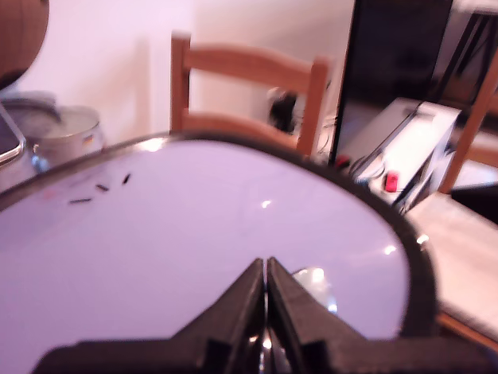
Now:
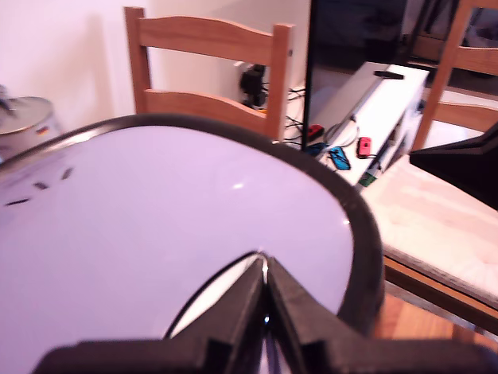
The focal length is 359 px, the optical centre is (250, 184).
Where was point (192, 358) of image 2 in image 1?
on the gripper
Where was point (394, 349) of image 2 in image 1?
on the gripper
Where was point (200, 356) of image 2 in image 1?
on the gripper
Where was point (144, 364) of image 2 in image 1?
on the gripper
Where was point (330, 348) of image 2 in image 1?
on the gripper
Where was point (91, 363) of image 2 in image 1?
on the gripper
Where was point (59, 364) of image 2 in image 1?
on the gripper
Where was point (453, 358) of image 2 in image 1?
on the gripper
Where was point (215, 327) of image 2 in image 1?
on the gripper
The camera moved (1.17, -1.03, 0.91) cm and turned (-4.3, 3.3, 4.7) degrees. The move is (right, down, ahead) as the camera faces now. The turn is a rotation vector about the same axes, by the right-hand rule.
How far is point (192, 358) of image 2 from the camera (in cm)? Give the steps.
In image 1: it moves with the camera, so can't triangulate
Estimated depth ~ 5.5 cm
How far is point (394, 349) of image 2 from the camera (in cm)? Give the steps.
In image 1: it moves with the camera, so can't triangulate
Estimated depth ~ 5.5 cm
